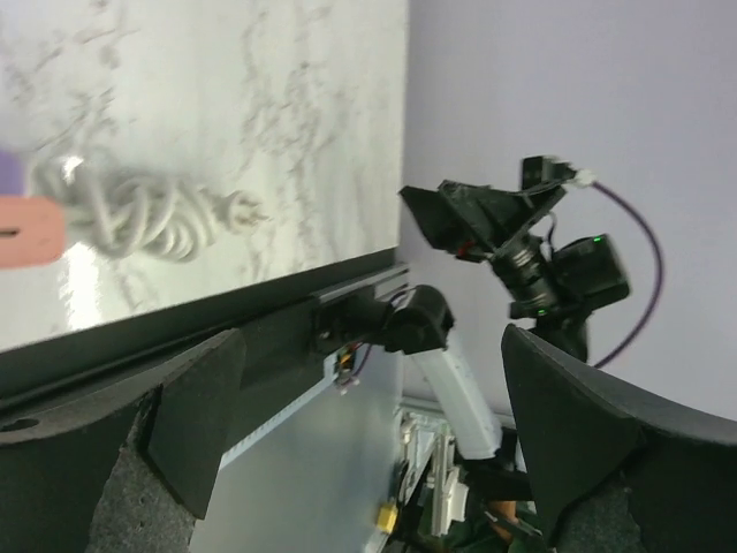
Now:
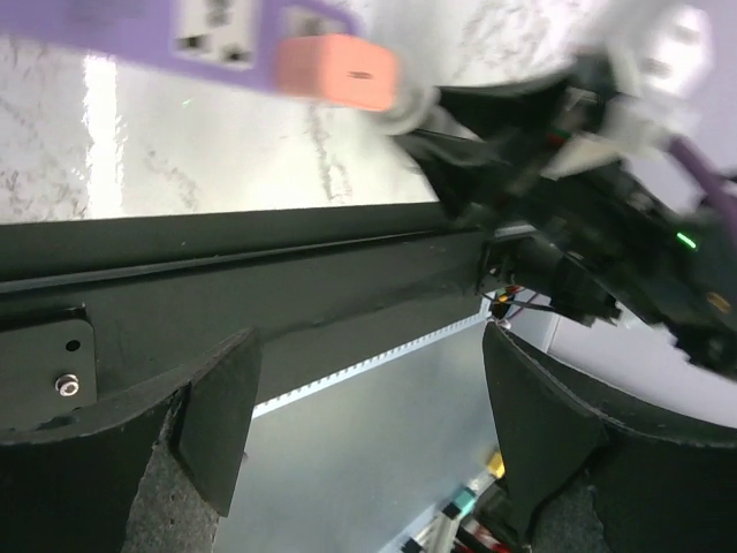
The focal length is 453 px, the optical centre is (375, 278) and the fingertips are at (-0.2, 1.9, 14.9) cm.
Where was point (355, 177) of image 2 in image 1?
[158, 280]
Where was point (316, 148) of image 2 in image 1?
[105, 260]
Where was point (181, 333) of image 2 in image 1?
out of view
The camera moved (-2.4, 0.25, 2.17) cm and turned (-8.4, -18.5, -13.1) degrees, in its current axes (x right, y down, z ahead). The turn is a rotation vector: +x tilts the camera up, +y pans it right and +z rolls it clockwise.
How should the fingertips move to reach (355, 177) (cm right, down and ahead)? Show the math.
Match in image 1: (158, 280)
Lens distortion: small, but there's too little parallax to triangulate reliably
Depth ≈ 33.7 cm
Right of the camera = (x - centre x) * depth / focal length = (355 - 375) * 33.7 / 453 = -1.5 cm
Down from the camera = (y - centre y) * depth / focal length = (177 - 278) * 33.7 / 453 = -7.5 cm
From the fingertips = (right, down, depth) - fingertips = (-1.5, -7.5, 33.7) - (-0.2, 1.9, 14.9) = (-1.3, -9.4, 18.8) cm
Would the fingertips close on that exact spot? no
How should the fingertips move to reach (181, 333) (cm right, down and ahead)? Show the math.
Match in image 1: out of view, so can't triangulate
Depth ≈ 27.3 cm
Right of the camera = (x - centre x) * depth / focal length = (181 - 375) * 27.3 / 453 = -11.7 cm
Down from the camera = (y - centre y) * depth / focal length = (333 - 278) * 27.3 / 453 = 3.3 cm
From the fingertips = (right, down, depth) - fingertips = (-11.7, 3.3, 27.3) - (-0.2, 1.9, 14.9) = (-11.5, 1.4, 12.4) cm
Would the fingertips close on that exact spot? no
